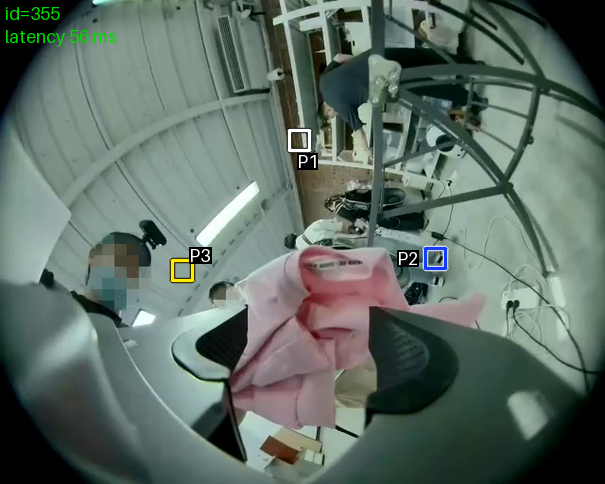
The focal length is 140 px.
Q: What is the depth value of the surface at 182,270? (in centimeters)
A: approximately 161 centimetres
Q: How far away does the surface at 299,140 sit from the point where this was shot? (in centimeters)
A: approximately 235 centimetres
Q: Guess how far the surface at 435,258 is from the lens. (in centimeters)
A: approximately 104 centimetres
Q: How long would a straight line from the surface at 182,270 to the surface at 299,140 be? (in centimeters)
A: approximately 290 centimetres
